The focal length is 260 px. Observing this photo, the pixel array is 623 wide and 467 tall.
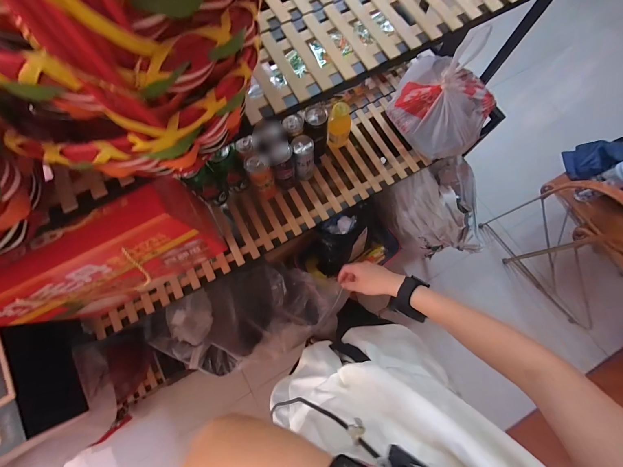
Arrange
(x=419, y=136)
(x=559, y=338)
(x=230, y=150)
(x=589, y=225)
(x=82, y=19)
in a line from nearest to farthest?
(x=82, y=19), (x=230, y=150), (x=419, y=136), (x=589, y=225), (x=559, y=338)

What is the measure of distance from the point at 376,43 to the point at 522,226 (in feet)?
4.205

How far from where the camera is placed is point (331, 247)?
74.3cm

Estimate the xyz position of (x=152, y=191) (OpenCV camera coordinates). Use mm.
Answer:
(-240, -63, 396)

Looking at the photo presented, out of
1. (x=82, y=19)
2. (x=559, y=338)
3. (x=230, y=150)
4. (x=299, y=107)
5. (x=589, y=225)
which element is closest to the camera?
(x=82, y=19)

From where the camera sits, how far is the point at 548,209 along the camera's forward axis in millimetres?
1091

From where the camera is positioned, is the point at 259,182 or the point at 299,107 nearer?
the point at 299,107

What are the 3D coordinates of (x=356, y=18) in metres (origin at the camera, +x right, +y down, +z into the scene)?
(0.075, -0.361, 0.439)

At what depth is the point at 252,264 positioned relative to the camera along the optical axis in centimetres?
74.2

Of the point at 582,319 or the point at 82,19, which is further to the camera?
the point at 582,319

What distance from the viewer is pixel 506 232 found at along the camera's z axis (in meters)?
1.382

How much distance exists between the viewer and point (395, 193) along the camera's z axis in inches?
32.00

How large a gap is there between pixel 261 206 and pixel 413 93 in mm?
481

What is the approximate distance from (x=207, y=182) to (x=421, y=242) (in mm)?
663

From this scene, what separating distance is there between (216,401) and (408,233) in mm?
1236

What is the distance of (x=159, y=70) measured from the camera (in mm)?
202

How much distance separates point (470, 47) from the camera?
1.756ft

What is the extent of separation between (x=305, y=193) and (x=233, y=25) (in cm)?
48.3

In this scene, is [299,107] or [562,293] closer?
[299,107]

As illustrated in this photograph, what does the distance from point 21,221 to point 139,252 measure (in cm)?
14.6

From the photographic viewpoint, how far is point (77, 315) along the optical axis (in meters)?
0.545

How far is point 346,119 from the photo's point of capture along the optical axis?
634 mm

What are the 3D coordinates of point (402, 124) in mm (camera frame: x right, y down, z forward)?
(241, -288, 690)
